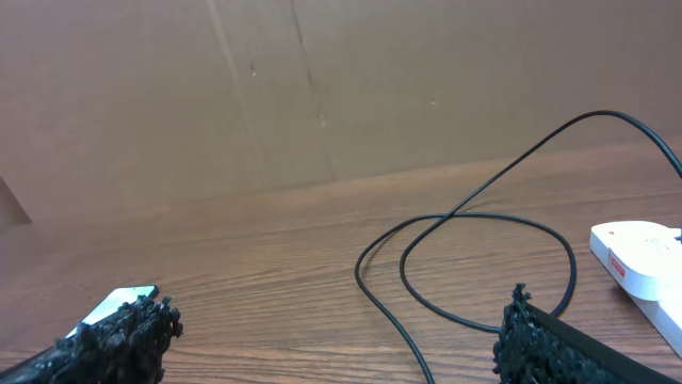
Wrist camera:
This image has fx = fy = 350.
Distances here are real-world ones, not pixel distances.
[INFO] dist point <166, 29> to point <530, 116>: 24.9 inches
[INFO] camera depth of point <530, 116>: 21.8 inches
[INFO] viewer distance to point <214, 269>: 18.9 inches
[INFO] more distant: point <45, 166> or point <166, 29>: point <45, 166>
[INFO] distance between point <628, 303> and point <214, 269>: 18.0 inches
